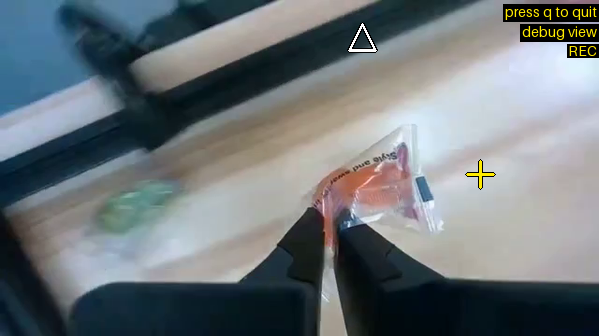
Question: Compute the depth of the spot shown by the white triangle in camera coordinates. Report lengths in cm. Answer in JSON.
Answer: {"answer_cm": 17.8}

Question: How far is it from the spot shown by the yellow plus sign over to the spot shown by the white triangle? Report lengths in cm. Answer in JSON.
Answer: {"answer_cm": 11.9}

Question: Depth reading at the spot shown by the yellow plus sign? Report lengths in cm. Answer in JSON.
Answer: {"answer_cm": 20.2}

